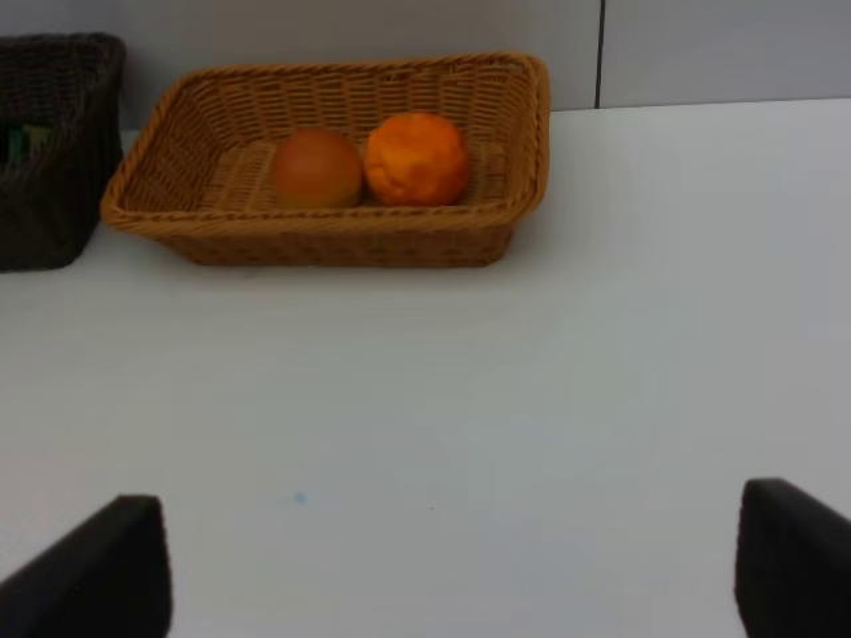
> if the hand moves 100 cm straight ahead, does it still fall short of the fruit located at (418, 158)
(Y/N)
N
